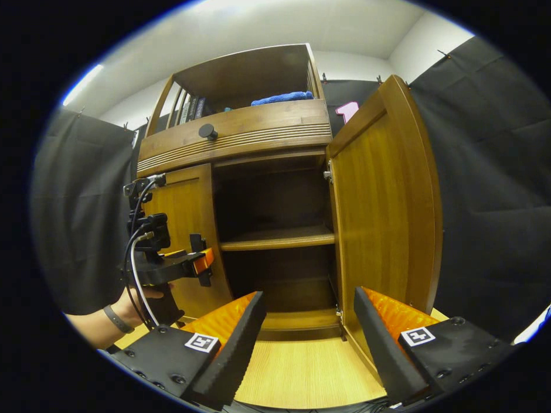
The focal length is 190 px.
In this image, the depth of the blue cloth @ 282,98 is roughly 45cm.
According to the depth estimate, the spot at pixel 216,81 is 65cm from the camera.
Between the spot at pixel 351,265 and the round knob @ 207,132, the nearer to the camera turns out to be the spot at pixel 351,265.
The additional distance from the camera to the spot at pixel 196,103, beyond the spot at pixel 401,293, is 60cm.
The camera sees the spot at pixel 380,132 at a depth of 16cm.
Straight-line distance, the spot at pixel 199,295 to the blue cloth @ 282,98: 67cm.
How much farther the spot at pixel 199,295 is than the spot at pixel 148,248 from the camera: 19cm.
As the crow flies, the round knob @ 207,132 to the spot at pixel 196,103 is 54cm.
